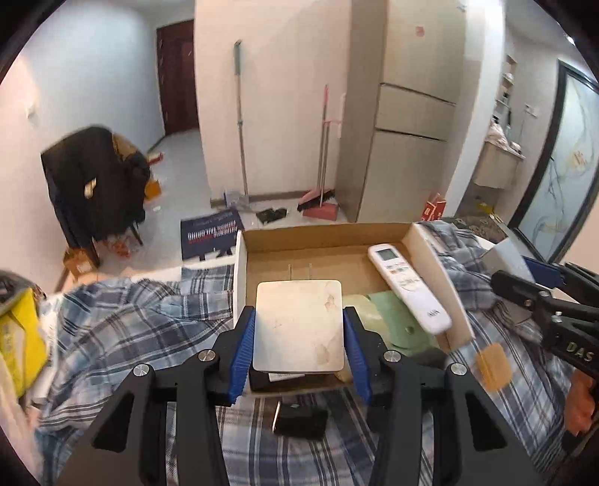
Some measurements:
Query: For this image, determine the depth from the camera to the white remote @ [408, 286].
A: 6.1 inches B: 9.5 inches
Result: B
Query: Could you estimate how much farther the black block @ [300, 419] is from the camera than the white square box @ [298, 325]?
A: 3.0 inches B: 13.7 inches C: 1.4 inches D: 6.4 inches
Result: C
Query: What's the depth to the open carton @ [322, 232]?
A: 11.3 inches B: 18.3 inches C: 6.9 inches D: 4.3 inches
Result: A
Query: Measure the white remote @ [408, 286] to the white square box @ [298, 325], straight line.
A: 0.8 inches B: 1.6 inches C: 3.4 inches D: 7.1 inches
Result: D
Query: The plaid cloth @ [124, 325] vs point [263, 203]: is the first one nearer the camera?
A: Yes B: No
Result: A
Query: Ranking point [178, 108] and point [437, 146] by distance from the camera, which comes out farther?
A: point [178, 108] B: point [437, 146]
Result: A
